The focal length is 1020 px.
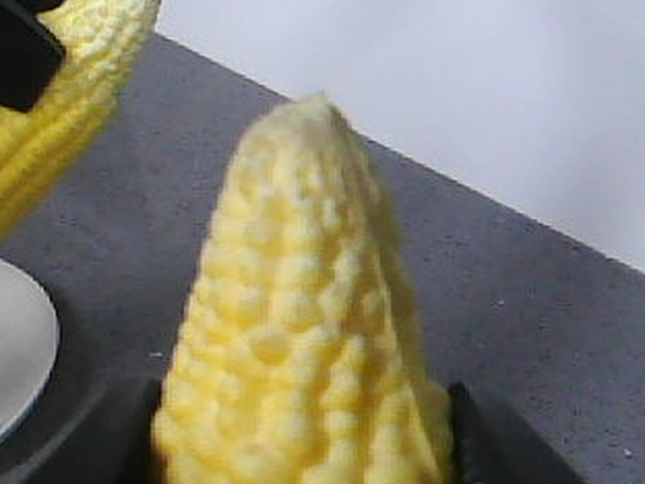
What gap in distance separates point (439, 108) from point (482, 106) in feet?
0.14

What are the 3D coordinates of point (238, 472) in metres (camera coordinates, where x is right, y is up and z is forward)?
(-0.008, -0.022, 0.098)

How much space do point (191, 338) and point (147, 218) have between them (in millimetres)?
682

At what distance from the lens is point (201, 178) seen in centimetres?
80.6

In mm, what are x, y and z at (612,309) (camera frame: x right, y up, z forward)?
(198, -46, 707)

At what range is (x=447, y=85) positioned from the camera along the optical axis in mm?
772

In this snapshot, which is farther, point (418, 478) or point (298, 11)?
point (298, 11)

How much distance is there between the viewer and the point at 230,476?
9.9 cm

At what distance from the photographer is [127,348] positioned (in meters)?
0.68

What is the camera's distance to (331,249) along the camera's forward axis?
0.10m

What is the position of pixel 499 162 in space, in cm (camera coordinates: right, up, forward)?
(13.4, 6.0, 77.4)

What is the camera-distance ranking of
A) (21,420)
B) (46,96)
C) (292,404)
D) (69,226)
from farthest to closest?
1. (69,226)
2. (21,420)
3. (46,96)
4. (292,404)

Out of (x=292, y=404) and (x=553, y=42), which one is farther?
(x=553, y=42)

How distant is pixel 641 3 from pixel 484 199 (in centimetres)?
20.9

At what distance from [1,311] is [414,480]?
24.62 inches

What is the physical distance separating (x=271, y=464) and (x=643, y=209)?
2.132 ft

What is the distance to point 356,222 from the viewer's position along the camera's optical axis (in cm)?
10.8

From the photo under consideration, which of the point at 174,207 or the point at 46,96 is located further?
the point at 174,207

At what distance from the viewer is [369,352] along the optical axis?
0.10 metres

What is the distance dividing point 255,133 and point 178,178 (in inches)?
28.16

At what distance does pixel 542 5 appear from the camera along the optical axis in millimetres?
683

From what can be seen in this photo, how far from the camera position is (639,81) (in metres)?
0.66

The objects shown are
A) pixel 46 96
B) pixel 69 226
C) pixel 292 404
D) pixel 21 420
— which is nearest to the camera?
pixel 292 404
